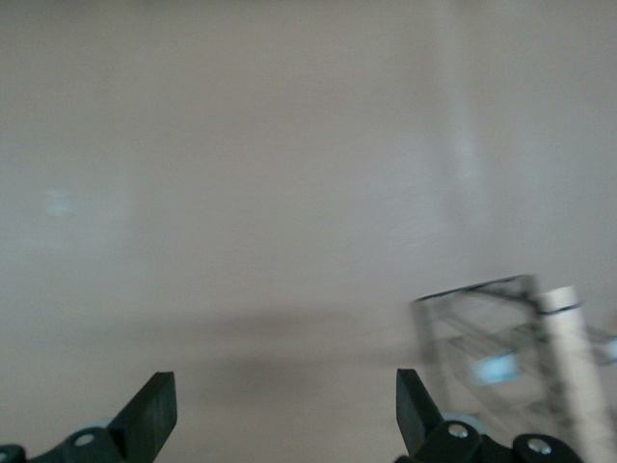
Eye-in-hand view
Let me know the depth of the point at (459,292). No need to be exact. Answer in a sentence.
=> The scene depth at the point at (459,292) is 17 inches.
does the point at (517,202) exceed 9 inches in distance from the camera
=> yes
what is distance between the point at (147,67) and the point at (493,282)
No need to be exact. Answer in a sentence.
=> The actual distance between the point at (147,67) and the point at (493,282) is close to 20 inches.
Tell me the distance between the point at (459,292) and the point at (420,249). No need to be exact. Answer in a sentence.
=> The vector from the point at (459,292) to the point at (420,249) has a length of 3 inches.
